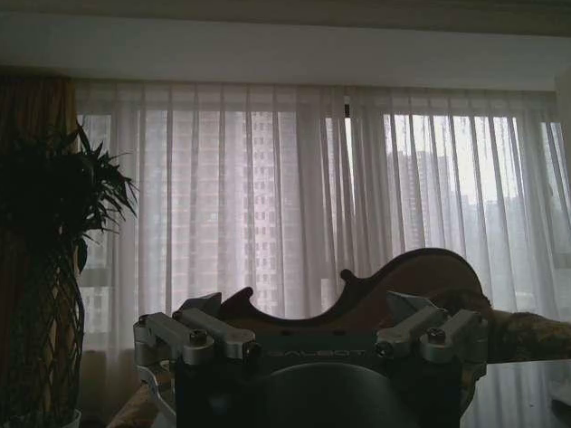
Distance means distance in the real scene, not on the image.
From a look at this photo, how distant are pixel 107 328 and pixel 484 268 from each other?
2.762 metres

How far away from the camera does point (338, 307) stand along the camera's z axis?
1954 mm

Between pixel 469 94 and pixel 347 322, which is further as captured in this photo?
pixel 469 94

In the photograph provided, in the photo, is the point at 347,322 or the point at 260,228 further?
the point at 260,228

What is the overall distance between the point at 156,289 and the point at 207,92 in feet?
4.768

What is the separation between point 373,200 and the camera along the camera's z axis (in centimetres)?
270.6

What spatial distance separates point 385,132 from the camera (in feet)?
9.191

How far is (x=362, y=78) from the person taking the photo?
248.9 centimetres

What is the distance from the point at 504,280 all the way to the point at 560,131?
1367mm

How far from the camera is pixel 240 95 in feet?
8.729

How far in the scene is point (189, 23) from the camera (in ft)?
5.823

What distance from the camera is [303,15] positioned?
71.00 inches

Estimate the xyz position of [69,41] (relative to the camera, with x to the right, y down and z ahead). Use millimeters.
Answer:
(-1171, -937, 1926)

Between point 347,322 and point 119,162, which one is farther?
point 119,162

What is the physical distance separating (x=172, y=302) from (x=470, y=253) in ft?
7.289

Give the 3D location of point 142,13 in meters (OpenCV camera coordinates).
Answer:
(-0.689, -0.968, 1.715)

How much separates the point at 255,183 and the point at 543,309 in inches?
94.16

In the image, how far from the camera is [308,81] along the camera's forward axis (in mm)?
2551

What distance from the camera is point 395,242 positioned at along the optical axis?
8.785ft

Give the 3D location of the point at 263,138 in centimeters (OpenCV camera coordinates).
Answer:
(-16.1, -55.4, 263.9)

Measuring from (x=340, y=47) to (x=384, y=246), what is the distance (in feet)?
4.631
